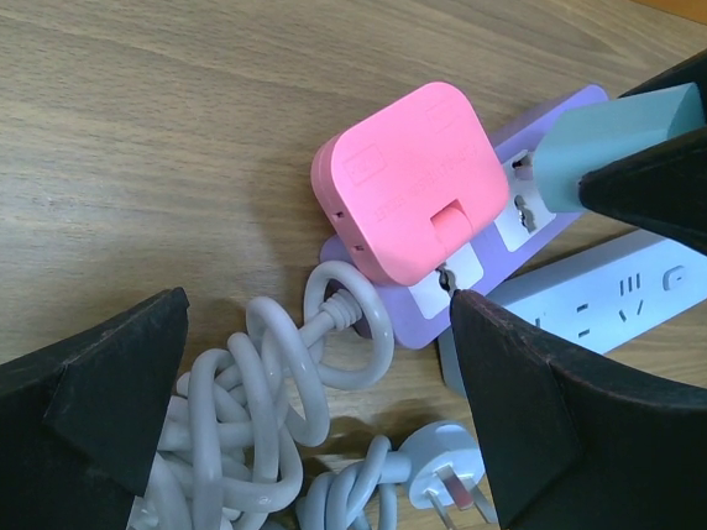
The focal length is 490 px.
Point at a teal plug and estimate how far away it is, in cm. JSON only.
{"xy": [595, 135], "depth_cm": 15.6}
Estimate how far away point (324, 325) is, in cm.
16.9
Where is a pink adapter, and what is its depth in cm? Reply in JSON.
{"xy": [410, 183], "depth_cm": 16.0}
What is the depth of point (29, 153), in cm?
15.6
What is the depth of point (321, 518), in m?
0.159
